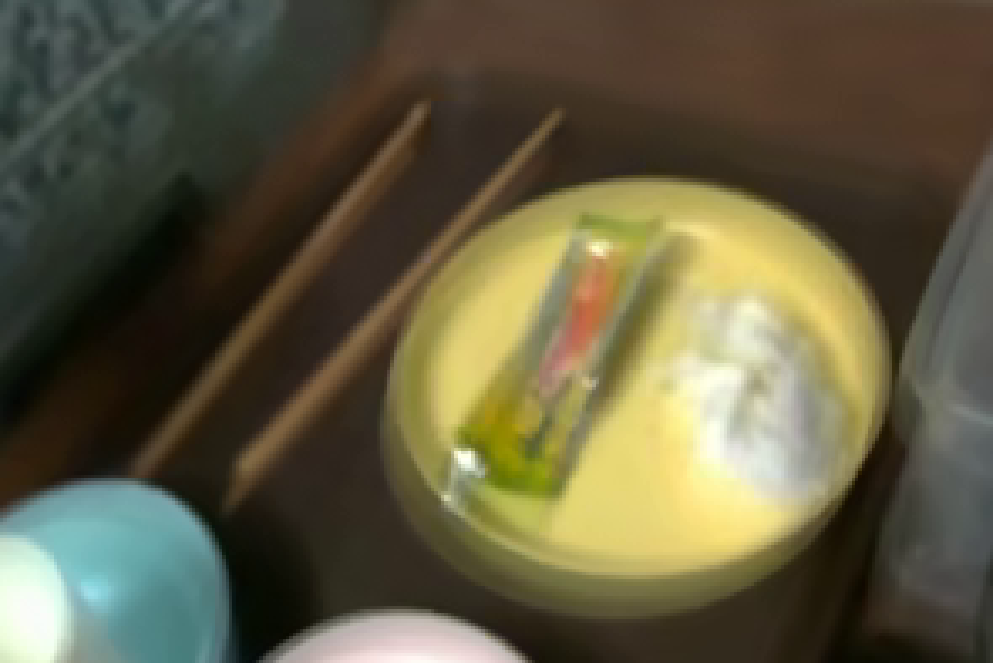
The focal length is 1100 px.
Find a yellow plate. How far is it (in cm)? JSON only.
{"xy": [658, 536], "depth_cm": 38.7}
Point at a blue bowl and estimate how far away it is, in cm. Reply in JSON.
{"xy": [136, 553], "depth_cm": 39.5}
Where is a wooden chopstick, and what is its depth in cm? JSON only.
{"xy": [284, 429], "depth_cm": 46.1}
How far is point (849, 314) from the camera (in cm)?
41.4
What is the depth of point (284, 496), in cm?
43.9
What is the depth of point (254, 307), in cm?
51.4
